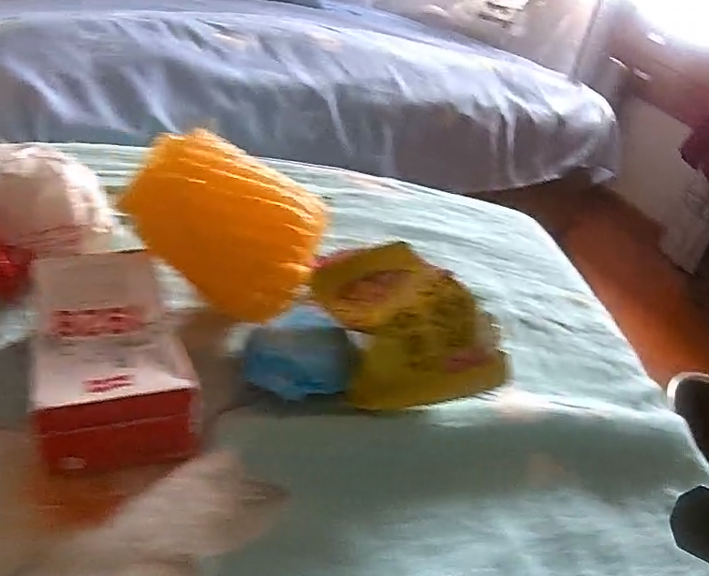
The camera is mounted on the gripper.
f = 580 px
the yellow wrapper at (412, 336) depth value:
19.9 cm
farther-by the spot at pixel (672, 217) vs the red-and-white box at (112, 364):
202.9 cm
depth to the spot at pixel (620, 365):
29.9 cm
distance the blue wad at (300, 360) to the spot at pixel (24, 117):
34.9 cm
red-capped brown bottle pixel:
not in frame
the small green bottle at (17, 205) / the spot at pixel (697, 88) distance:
not found
